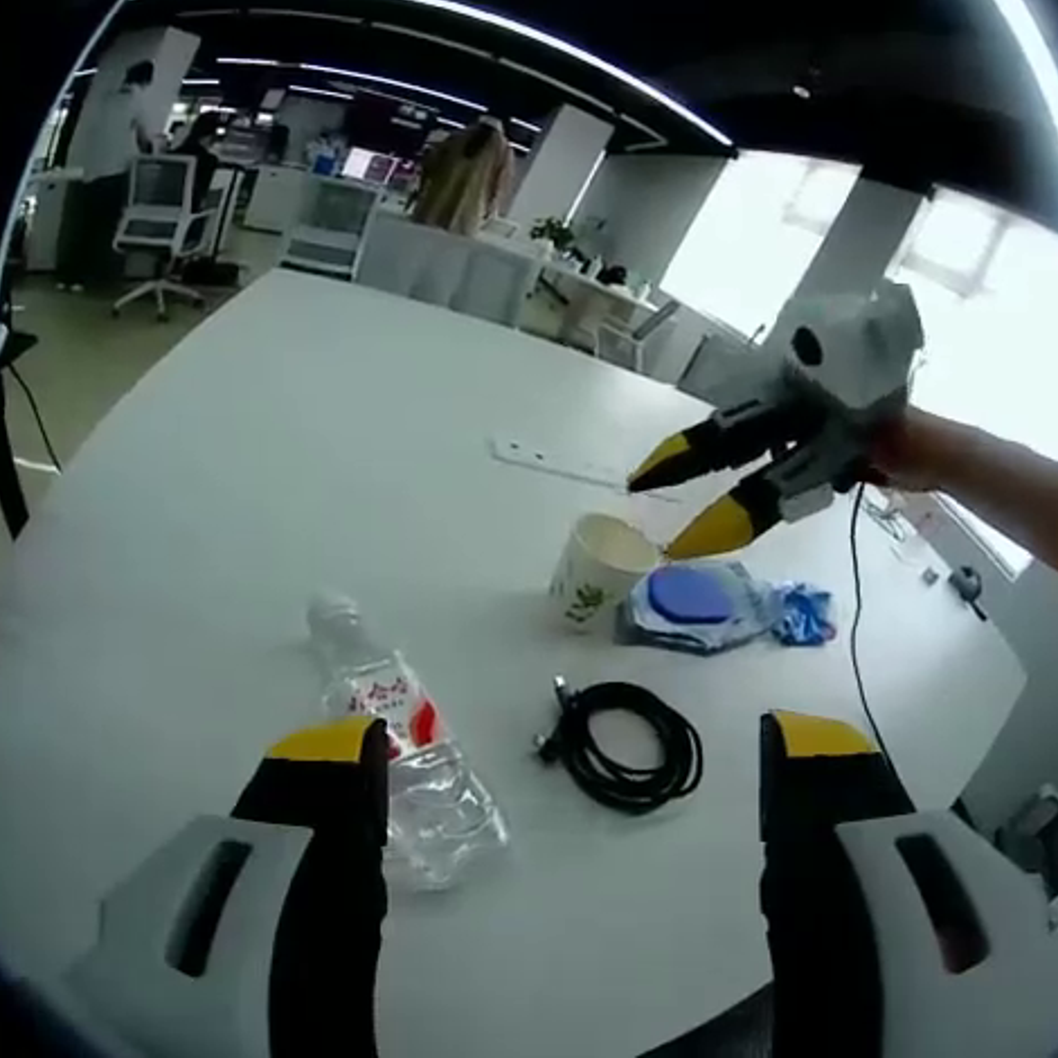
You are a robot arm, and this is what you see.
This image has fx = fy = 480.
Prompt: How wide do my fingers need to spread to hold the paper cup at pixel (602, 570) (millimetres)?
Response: 59 millimetres.

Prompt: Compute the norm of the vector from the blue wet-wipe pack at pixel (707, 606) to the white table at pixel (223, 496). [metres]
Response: 0.470 metres.

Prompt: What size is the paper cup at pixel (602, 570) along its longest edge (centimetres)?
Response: 9.2 centimetres.

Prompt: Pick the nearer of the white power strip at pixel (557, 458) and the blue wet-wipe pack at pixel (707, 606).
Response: The blue wet-wipe pack.

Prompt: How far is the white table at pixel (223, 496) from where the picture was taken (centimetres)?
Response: 31.0 centimetres.

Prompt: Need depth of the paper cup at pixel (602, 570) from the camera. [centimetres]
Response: 34.0 centimetres.

